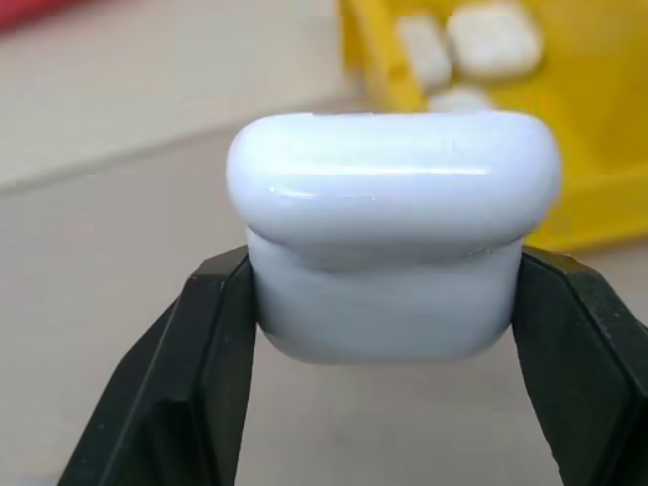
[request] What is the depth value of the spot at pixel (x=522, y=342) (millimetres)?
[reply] 88
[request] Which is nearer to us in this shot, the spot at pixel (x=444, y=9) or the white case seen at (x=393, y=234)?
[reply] white case seen at (x=393, y=234)
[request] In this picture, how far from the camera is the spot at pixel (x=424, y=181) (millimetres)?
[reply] 69
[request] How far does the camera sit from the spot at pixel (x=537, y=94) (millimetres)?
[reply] 239
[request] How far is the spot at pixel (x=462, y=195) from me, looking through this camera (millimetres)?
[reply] 69
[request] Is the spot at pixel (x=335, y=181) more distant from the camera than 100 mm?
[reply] no
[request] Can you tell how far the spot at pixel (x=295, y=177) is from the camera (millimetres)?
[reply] 71
